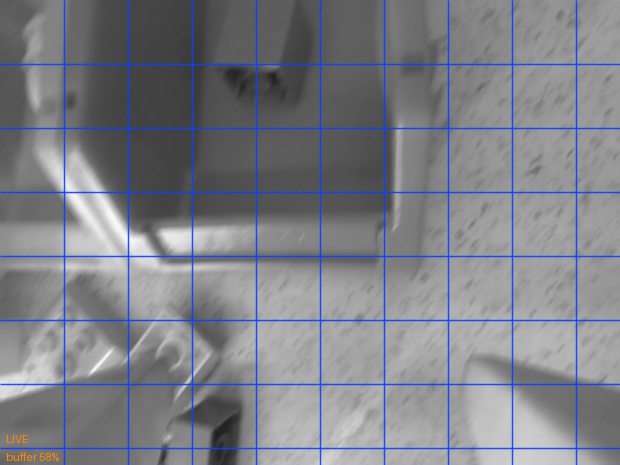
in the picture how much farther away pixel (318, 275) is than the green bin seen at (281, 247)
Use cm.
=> 3.4
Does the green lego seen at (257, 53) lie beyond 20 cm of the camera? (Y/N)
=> N
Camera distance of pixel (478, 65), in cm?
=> 17.6
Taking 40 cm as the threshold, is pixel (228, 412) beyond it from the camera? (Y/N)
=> N
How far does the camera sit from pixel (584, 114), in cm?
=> 16.3
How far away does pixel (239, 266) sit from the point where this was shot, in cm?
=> 15.5
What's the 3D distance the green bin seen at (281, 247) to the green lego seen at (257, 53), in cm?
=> 8.5
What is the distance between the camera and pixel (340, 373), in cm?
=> 17.4
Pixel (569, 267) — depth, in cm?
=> 15.8
